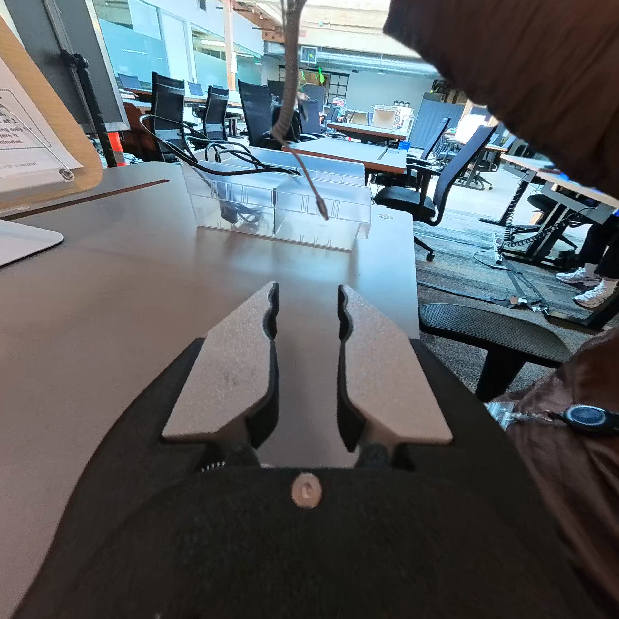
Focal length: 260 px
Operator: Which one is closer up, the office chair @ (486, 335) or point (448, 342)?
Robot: the office chair @ (486, 335)
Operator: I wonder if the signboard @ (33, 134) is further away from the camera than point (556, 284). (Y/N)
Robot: N
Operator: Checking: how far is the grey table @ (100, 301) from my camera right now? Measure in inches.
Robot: approx. 10.4 in
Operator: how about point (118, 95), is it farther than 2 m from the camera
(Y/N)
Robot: N
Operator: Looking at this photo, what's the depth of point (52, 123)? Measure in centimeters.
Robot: approx. 29.6 cm
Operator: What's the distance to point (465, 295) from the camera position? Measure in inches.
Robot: approx. 74.2 in
